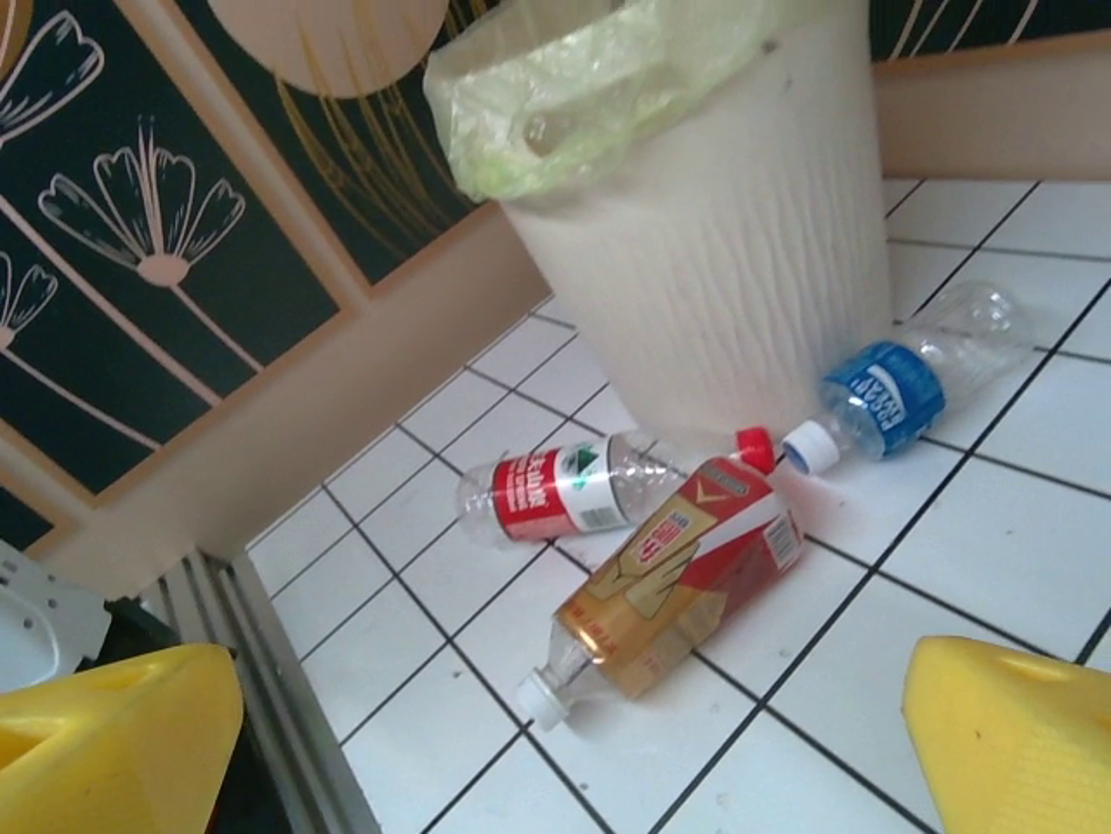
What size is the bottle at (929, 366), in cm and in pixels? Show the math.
Real size ≈ 16.5 cm
Endpoints: (793, 464), (1014, 305)
Apparent size = √((1014 - 793)² + (464 - 305)²) = 272 px
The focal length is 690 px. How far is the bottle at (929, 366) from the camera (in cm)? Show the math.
Depth = focal length × real size / apparent size = 690 × 16.5 / 272 = 41.9 cm
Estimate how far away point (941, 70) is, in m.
0.576
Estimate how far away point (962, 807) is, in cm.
8.1
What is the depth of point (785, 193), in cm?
36.6
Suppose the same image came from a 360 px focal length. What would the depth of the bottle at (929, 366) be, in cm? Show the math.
Depth = focal length × real size / apparent size = 360 × 16.5 / 272 = 21.8 cm
